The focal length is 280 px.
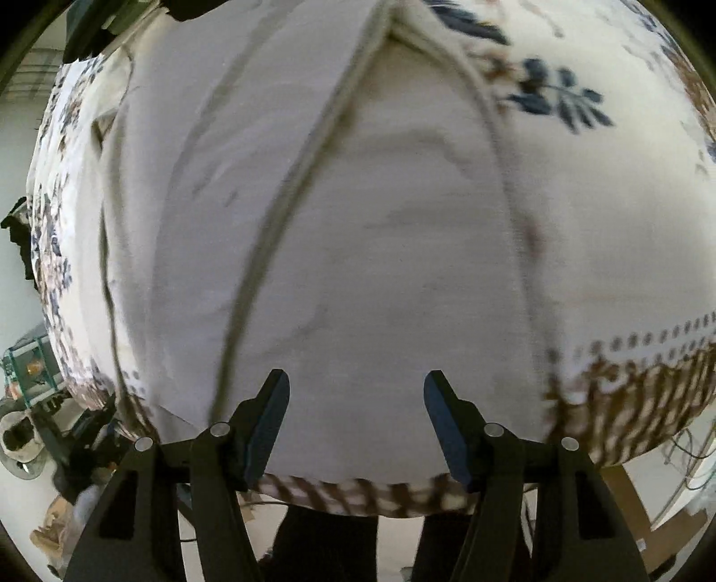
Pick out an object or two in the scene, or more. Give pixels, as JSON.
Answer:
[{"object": "shelf", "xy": [31, 372]}, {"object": "garment", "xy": [358, 246]}]

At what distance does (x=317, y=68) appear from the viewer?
0.195 metres
